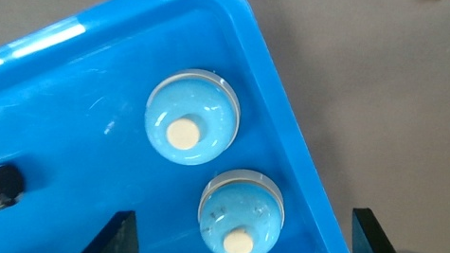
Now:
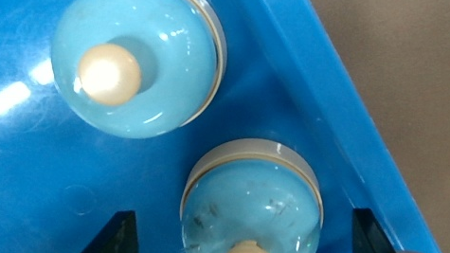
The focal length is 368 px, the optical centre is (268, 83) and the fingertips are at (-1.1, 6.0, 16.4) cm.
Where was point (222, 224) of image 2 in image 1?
[226, 218]
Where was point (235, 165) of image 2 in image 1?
[236, 185]
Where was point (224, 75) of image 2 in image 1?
[237, 132]
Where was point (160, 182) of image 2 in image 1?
[188, 188]
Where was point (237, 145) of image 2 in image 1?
[238, 173]
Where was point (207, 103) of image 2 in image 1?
[226, 147]
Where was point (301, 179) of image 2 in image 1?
[273, 197]
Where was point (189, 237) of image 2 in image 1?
[205, 223]
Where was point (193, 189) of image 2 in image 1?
[211, 196]
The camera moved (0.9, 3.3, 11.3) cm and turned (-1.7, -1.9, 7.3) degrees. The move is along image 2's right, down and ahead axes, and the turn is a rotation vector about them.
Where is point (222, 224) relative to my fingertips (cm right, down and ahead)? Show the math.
Match in image 1: (226, 218)
Lens distortion: small
Corrected for the turn = (226, 218) rotated by (1.7, 1.9, -7.3) degrees = (255, 209)
Shift in x = 255 − 222 = 33 px
Pixels from centre = 255 − 268 = -13 px
Depth = (focal length × move right − pixels from centre × move ahead) ÷ shift = (368 × 0.9 − (-13) × 11.3) ÷ 33 = (331.2 − (-146.9)) ÷ 33 = 478.1 ÷ 33 = 14.5 cm
Right of the camera = (x − centre x) × depth ÷ focal length = (222 − 268) × 14.5 ÷ 368 = -1.8 cm
Down from the camera = (y − centre y) × depth ÷ focal length = (224 − 83) × 14.5 ÷ 368 = 5.6 cm
Offset = (right, down, depth) − fingertips = (-1.8, 5.6, 14.5) − (-1.1, 6.0, 16.4) = (-0.7, -0.4, -1.9) cm
Between the fingers? yes
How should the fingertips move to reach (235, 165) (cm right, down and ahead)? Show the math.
Match in image 1: (236, 185)
Lens distortion: small
Corrected for the turn = (236, 185) rotated by (1.7, 1.9, -7.3) degrees = (261, 176)
Shift in x = 261 − 235 = 26 px
Pixels from centre = 261 − 268 = -7 px
Depth = (focal length × move right − pixels from centre × move ahead) ÷ shift = (368 × 0.9 − (-7) × 11.3) ÷ 26 = (331.2 − (-79.1)) ÷ 26 = 410.3 ÷ 26 = 15.8 cm
Right of the camera = (x − centre x) × depth ÷ focal length = (235 − 268) × 15.8 ÷ 368 = -1.4 cm
Down from the camera = (y − centre y) × depth ÷ focal length = (165 − 83) × 15.8 ÷ 368 = 3.5 cm
Offset = (right, down, depth) − fingertips = (-1.4, 3.5, 15.8) − (-1.1, 6.0, 16.4) = (-0.3, -2.5, -0.6) cm
Between the fingers? no
